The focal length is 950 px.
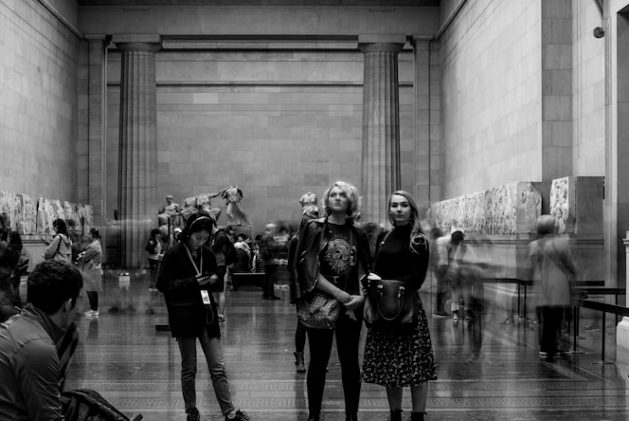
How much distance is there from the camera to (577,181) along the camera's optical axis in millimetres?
15570

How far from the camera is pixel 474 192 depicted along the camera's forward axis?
961 inches

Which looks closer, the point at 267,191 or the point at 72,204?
the point at 72,204

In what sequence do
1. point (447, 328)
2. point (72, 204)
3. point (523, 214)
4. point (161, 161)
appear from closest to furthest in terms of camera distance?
point (447, 328) → point (523, 214) → point (72, 204) → point (161, 161)

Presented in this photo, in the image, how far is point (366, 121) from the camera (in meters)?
29.9

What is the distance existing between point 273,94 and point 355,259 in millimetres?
27600

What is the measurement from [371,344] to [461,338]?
6.38m

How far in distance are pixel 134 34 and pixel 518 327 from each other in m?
19.0

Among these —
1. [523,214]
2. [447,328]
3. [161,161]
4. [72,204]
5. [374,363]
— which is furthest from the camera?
[161,161]

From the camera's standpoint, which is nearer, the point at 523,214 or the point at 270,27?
the point at 523,214

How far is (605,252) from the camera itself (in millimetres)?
15245

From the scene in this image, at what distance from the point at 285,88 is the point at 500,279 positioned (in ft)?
64.3

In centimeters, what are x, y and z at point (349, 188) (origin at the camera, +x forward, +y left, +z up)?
(660, -24, 15)

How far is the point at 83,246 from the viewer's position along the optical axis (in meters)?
24.0

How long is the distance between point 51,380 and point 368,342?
11.1 ft

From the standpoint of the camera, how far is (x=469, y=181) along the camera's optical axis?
25.8 meters

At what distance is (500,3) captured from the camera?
21572mm

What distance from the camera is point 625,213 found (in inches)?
586

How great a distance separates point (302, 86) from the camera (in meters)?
33.9

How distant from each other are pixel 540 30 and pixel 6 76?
12.6 meters

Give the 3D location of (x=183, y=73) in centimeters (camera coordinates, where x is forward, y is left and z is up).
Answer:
(3367, 460, 479)

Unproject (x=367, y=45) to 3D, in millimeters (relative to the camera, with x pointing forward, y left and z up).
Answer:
(30152, -1653, 5158)

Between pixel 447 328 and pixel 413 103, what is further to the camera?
pixel 413 103
